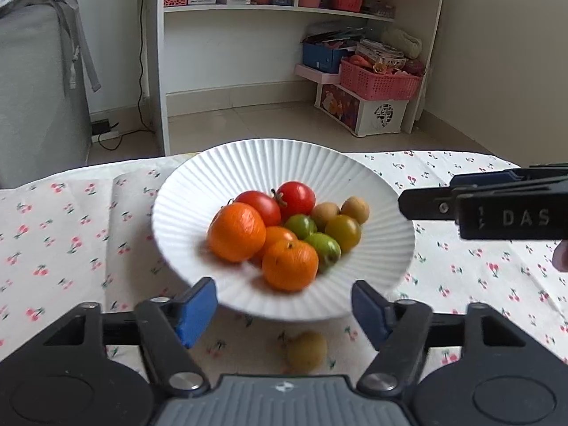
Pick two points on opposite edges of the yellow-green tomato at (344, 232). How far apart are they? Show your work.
True size: about 2.8 cm
Edge pixels: (333, 218), (355, 246)
Size in the image = sqrt((355 - 333)^2 + (246 - 218)^2) = 36 px
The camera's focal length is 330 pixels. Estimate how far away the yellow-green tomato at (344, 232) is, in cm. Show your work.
Depth = focal length * true size / size in the image = 330 * 2.8 / 36 = 25.7 cm
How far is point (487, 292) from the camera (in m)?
0.261
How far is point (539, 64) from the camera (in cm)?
74.2
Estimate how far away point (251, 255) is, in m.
0.228
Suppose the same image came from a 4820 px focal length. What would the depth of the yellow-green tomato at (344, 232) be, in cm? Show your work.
Depth = focal length * true size / size in the image = 4820 * 2.8 / 36 = 374.9 cm
